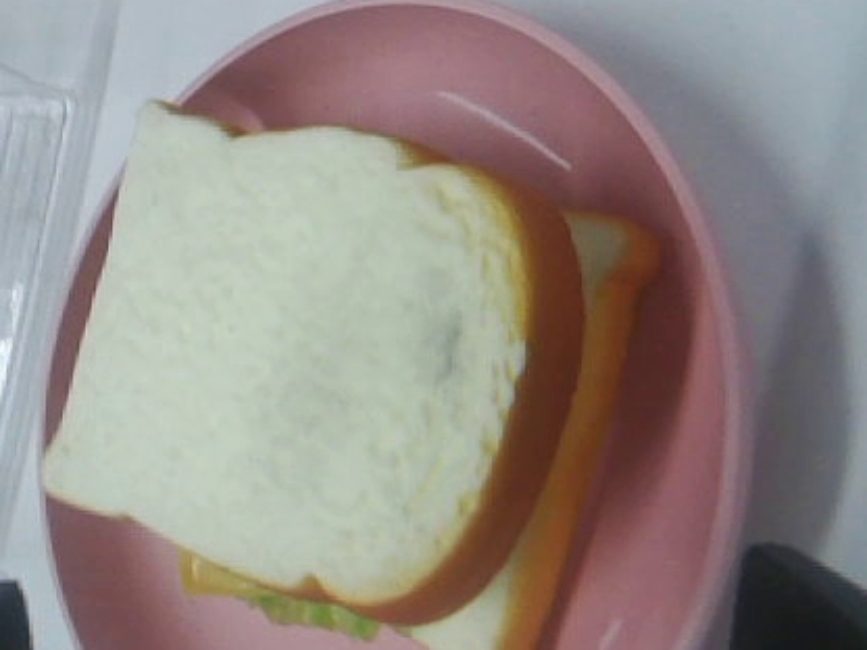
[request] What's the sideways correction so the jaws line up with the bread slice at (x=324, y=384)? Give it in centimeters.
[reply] 0.6 left
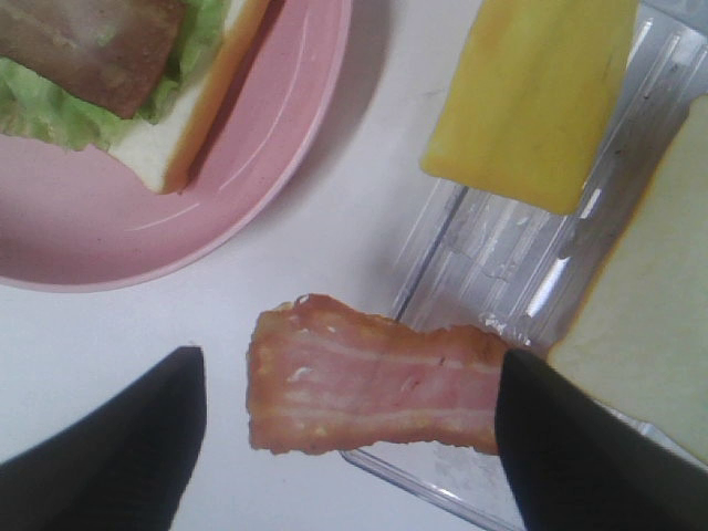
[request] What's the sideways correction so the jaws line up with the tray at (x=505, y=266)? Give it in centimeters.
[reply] 6.1 right
